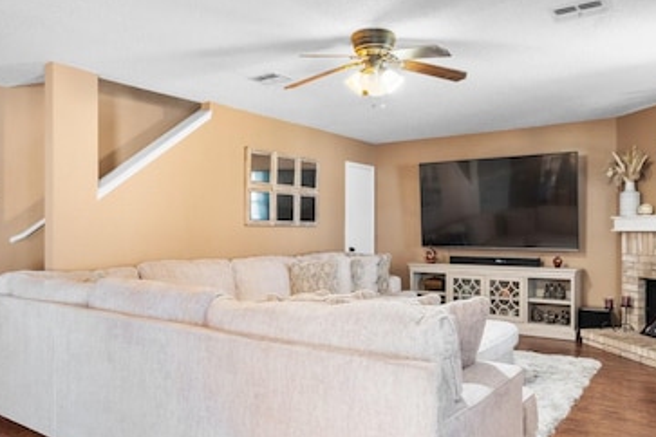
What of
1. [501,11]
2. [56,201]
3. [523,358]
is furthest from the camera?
[523,358]

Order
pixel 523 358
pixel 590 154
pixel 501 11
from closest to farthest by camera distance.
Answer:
pixel 501 11
pixel 523 358
pixel 590 154

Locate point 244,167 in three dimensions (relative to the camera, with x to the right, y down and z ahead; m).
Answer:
(-0.85, -0.52, 5.62)

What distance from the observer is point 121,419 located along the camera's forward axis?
99.9 inches

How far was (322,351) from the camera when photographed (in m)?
1.87

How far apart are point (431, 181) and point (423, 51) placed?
157 inches

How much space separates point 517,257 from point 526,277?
1.29ft

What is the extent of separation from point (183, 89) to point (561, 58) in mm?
3049

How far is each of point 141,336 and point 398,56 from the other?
213 cm

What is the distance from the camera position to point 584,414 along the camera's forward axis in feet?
11.3

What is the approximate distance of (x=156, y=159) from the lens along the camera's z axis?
480cm

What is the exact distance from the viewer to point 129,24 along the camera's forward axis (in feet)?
10.7

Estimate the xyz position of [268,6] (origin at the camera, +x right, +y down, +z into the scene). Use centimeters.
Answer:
(-32, -114, 298)

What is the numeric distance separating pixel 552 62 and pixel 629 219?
230cm

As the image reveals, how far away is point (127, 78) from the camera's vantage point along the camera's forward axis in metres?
4.45

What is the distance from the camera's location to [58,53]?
3.80 m

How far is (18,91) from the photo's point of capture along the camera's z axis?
4.80 metres

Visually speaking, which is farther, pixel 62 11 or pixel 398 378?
pixel 62 11

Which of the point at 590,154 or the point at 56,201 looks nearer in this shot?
the point at 56,201

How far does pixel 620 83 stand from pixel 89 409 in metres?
4.53

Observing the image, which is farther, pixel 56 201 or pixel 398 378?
pixel 56 201

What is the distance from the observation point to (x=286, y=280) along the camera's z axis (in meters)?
5.33

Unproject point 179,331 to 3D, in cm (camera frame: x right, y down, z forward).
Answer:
(-62, 48, 231)
